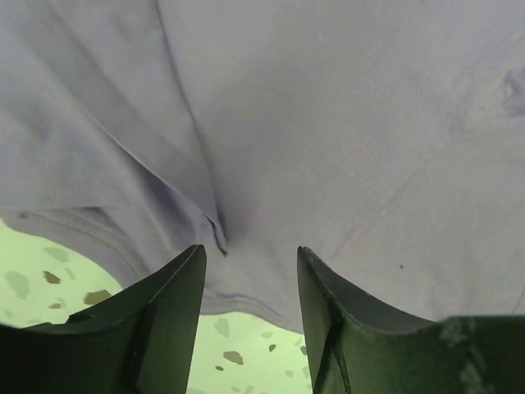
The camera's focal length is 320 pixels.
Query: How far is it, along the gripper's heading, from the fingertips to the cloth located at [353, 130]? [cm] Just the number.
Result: 7.8
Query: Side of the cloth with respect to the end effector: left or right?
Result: right
